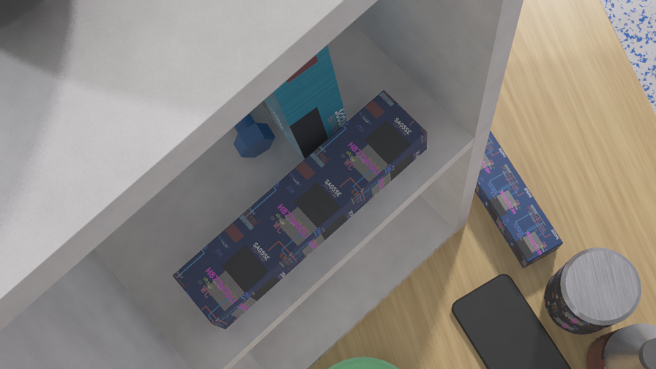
(1) Can you see whether the box located at 302,210 or the can located at 592,291 is farther from the camera? Answer in a sentence.
Solution: Of the two, the box located at 302,210 and the can located at 592,291, the farther is the can.
(2) Pixel 145,331 is how far from the camera? Measure in metres. Answer in a sentence.
Solution: In camera coordinates, pixel 145,331 has a depth of 0.498 metres.
(3) The can located at 592,291 and pixel 612,94: distance? Measure in metres. Answer in a sentence.
Solution: Between the can located at 592,291 and pixel 612,94, the distance is 0.274 metres.
(4) Distance between pixel 147,317 and the box located at 302,210 please
Measure in metres. Answer in a sentence.
Solution: The distance of pixel 147,317 from the box located at 302,210 is about 0.135 metres.
(5) From the camera, how far is pixel 292,181? Measure in metres. Answer in a sentence.
Solution: In this image, the depth of pixel 292,181 is roughly 0.516 metres.
(6) How far away from the viewer does pixel 147,317 sit? Measure in metres. Answer in a sentence.
Solution: In this image, the depth of pixel 147,317 is roughly 0.535 metres.
(7) distance camera pixel 491,153
Measure in metres. Answer in a sentence.
Solution: Pixel 491,153 is at a depth of 0.839 metres.
